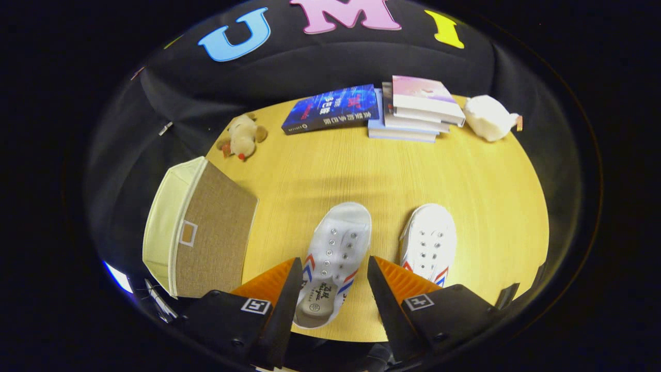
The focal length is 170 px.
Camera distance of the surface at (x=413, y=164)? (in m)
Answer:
about 0.321 m
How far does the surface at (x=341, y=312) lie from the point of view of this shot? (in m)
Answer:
about 0.218 m
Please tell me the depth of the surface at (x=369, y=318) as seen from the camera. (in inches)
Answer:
about 7.9 in
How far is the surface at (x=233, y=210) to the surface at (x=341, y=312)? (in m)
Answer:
about 0.294 m
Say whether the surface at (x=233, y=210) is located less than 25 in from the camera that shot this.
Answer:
yes
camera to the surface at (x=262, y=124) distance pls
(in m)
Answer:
about 0.565 m
